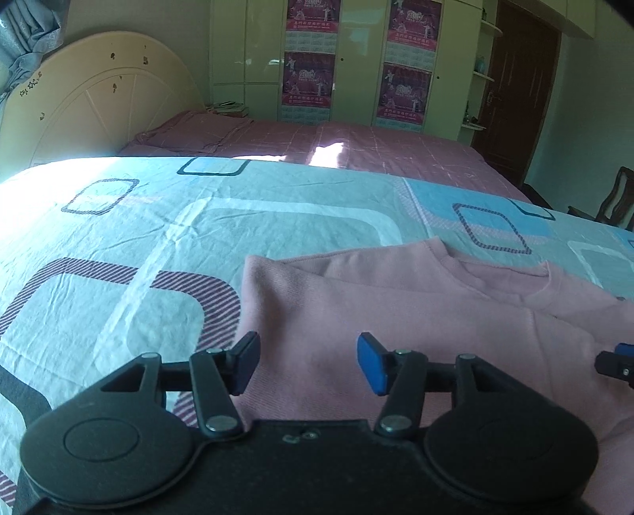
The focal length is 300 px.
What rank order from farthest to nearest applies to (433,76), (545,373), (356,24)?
(433,76)
(356,24)
(545,373)

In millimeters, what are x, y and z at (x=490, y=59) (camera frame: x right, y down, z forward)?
(1698, -1990, 1872)

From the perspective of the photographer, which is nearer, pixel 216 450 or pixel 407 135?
pixel 216 450

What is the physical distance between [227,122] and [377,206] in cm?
159.9

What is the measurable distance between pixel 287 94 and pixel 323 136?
0.960 m

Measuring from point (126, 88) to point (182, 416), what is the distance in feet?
4.945

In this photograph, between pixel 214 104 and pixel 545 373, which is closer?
pixel 545 373

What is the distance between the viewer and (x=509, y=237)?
34.0 centimetres

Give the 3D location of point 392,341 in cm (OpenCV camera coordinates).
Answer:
(5.8, 5.2, 20.3)

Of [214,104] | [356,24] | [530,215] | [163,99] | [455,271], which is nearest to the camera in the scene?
[455,271]

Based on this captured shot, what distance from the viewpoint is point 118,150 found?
3.605 ft

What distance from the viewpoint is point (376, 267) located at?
0.266m

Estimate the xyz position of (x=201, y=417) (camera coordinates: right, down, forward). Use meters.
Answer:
(-0.026, 0.036, 0.061)

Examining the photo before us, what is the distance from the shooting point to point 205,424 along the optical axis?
0.059 meters

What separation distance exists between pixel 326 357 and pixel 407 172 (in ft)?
3.378

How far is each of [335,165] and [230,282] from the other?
860 mm

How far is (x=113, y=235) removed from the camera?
0.281 metres

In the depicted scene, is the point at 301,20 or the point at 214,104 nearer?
the point at 301,20

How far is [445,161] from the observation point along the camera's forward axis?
122.7 centimetres

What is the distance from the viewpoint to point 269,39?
1705mm

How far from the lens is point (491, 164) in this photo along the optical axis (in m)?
2.586

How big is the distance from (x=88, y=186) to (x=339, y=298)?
0.434m

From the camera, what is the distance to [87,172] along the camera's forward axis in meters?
0.406
